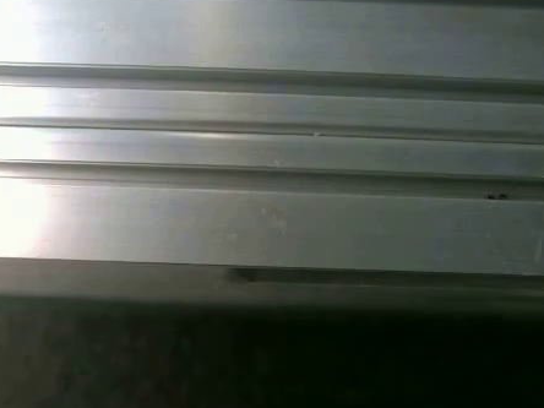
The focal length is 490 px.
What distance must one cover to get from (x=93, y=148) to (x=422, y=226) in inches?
5.57

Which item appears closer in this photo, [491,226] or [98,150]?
[98,150]

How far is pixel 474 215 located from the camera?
0.706 feet

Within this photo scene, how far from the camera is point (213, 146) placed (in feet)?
0.659

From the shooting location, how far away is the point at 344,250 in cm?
21.1

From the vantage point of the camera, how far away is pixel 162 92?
20.0cm

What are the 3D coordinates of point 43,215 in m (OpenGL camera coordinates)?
(-0.096, -0.004, -0.197)

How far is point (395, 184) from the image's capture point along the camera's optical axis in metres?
0.211

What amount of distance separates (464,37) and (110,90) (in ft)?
0.482

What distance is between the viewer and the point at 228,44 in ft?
0.666

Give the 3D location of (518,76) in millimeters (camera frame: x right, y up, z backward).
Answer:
(101, 52, -213)

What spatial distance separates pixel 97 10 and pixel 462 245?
18.3cm

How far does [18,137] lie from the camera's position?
19.3 cm

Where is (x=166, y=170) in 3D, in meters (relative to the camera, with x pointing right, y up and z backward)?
(-0.044, 0.014, -0.202)

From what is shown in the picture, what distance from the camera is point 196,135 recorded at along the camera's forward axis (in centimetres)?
20.1

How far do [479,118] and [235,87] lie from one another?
10.1 centimetres

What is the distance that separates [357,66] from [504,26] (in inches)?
2.50

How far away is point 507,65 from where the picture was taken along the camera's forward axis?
0.700 ft

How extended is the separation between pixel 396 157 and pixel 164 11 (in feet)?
0.368
